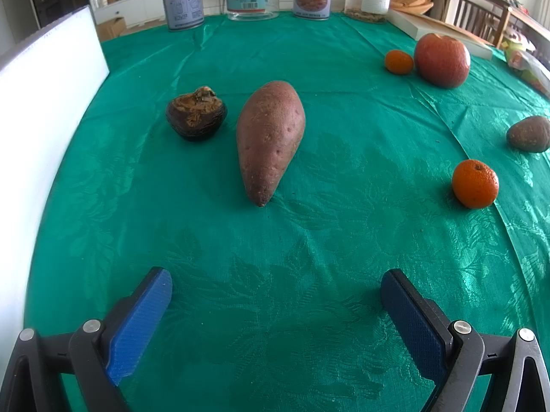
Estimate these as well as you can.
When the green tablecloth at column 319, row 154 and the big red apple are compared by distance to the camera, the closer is the green tablecloth.
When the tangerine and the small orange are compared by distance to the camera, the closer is the tangerine.
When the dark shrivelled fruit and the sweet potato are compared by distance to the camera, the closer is the sweet potato.
